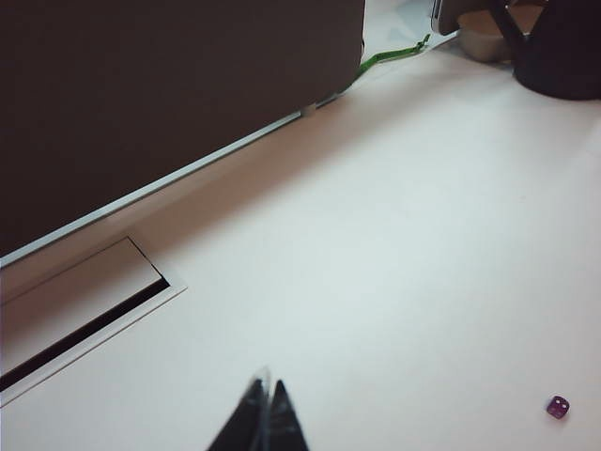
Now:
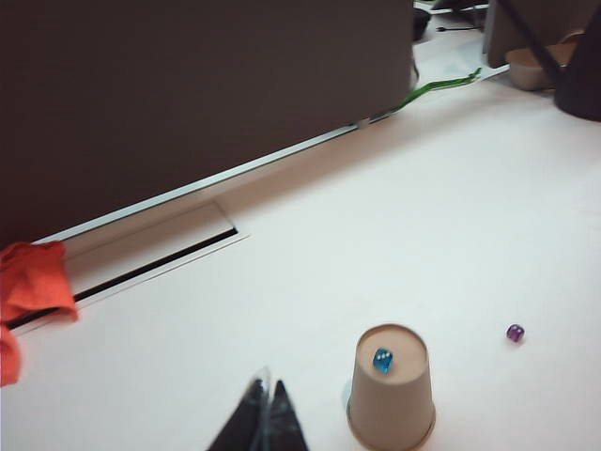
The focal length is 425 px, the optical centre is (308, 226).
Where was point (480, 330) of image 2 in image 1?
[515, 403]
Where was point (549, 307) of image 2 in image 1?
[583, 357]
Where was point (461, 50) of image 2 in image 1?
[401, 11]
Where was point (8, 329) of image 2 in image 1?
out of view
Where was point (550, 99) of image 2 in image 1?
[509, 72]
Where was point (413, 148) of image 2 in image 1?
[375, 142]
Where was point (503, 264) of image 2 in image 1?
[517, 299]
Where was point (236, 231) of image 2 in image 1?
[165, 284]
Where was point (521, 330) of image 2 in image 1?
[566, 405]
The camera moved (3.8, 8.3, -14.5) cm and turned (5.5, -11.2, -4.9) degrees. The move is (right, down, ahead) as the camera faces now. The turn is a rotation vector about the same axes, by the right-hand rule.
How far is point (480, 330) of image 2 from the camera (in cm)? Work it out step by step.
Match in image 1: (515, 403)
Lens distortion: small
Corrected for the turn = (515, 403) rotated by (-5.5, 11.2, 4.9) degrees = (623, 505)
Disparity in y = 505 - 330 = 175 px
Pixels from centre = 505 - 226 = 279 px
Depth = (focal length * move down - pixels from centre * move ahead) / disparity = (425 * 8.3 - 279 * (-14.5)) / 175 = (3527.5 - (-4045.5)) / 175 = 7573 / 175 = 43.3 cm
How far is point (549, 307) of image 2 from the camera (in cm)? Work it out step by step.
Match in image 1: (583, 357)
Lens distortion: small
Corrected for the turn = (583, 357) rotated by (-5.5, 11.2, 4.9) degrees = (718, 463)
Disparity in x = 718 - 549 = 169 px
Pixels from centre = 718 - 308 = 410 px
Depth = (focal length * move right - pixels from centre * move ahead) / disparity = (425 * 3.8 - 410 * (-14.5)) / 169 = (1615 - (-5945)) / 169 = 7560 / 169 = 44.7 cm
